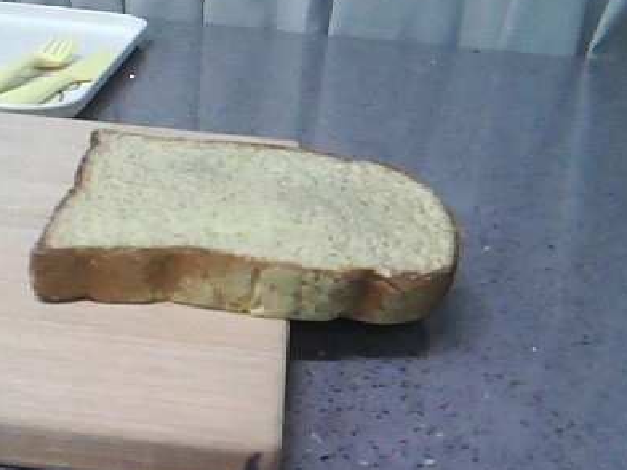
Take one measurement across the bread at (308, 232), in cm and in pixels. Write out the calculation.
Real size ≈ 14.1 cm
Edge pixels: (53, 213), (457, 244)
Apparent size = √((457 − 53)² + (244 − 213)²) = 405 px
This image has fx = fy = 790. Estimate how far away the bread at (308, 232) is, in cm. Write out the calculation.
Depth = focal length × real size ÷ apparent size = 790 × 14.1 ÷ 405 = 27.5 cm
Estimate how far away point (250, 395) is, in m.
0.22
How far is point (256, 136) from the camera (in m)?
0.46
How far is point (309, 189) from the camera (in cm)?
30.6
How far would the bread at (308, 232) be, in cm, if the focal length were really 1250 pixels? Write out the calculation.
Depth = focal length × real size ÷ apparent size = 1250 × 14.1 ÷ 405 = 43.5 cm
